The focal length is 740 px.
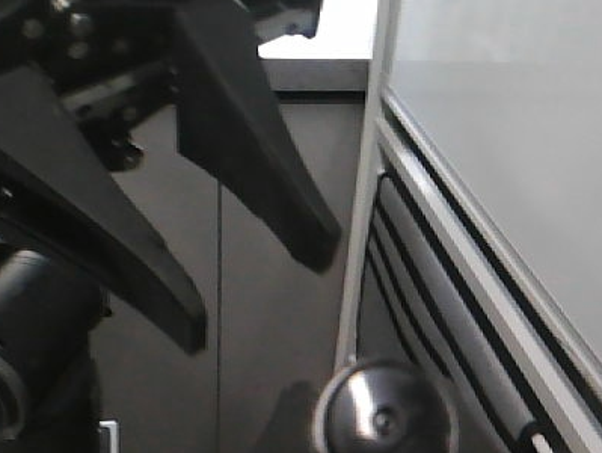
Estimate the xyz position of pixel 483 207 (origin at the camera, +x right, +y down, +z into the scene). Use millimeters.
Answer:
(152, -16, 603)

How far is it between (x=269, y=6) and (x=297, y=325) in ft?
2.806

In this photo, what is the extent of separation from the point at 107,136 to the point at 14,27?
0.045 m

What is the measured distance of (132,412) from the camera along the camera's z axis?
1096 millimetres

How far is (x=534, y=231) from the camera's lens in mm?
521

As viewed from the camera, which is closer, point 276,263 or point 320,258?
point 320,258

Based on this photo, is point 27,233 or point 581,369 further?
point 581,369

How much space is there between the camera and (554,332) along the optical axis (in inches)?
19.24

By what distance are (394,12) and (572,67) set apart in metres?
0.366

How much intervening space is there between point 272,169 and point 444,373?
1.780 ft

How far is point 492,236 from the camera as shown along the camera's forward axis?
57.6cm

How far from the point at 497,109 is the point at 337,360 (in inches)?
23.39

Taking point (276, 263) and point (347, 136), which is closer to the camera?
point (347, 136)

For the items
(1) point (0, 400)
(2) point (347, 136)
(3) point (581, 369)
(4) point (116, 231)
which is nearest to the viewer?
(4) point (116, 231)

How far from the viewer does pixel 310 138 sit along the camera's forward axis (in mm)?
907

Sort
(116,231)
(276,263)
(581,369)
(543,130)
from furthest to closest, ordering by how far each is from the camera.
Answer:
1. (276,263)
2. (543,130)
3. (581,369)
4. (116,231)

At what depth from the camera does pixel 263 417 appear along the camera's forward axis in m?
1.147

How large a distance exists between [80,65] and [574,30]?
1.175 ft

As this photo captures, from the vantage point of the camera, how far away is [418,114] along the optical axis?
74.8cm

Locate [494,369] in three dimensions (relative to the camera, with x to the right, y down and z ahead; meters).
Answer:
(0.157, 0.116, 0.587)

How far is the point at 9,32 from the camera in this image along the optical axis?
0.185 meters

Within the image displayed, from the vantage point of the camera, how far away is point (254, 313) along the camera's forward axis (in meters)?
1.033

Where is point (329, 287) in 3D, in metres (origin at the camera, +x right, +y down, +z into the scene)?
(0.040, 0.085, 1.029)
